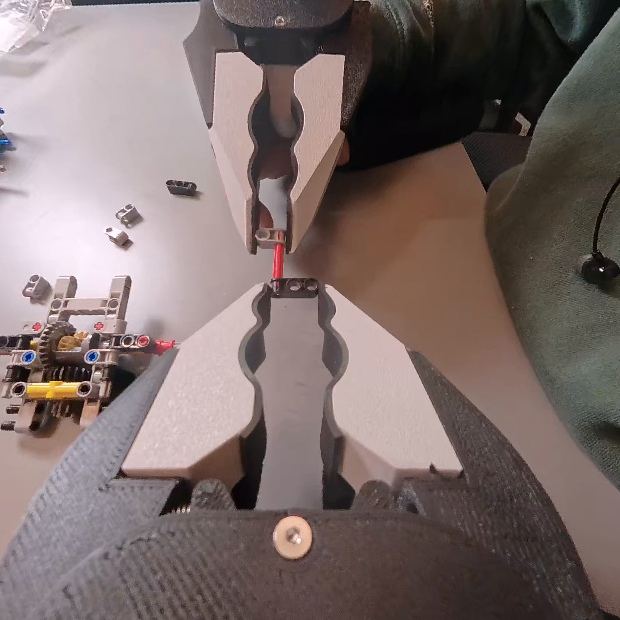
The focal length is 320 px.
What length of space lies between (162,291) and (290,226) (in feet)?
0.34

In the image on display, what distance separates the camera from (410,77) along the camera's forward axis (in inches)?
10.75

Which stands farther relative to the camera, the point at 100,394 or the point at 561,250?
the point at 561,250

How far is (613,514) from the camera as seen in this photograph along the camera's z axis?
14.9cm

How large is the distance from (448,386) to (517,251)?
0.558ft

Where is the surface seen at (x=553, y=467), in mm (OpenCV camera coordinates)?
(117, 76, 159)

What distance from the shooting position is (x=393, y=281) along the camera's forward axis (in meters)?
0.22

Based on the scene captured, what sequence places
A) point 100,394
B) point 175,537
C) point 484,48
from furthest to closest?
point 484,48 > point 100,394 > point 175,537

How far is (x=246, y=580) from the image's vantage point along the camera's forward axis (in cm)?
4.4

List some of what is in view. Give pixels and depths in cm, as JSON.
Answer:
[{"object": "short black three-hole plastic beam", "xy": [296, 287], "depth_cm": 15.3}, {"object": "thin red plastic axle", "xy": [279, 262], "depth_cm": 15.9}, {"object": "grey desk", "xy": [120, 142], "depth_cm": 29.4}]

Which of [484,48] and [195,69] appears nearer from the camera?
[195,69]

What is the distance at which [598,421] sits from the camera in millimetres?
151

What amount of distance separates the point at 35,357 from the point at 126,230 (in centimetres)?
11.7

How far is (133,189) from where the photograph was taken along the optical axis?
0.854 ft

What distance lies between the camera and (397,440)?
0.07 meters

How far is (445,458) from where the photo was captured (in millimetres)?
67

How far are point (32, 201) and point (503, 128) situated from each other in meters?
0.44

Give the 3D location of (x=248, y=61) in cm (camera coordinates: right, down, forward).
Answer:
(-3.2, -12.5, 16.5)
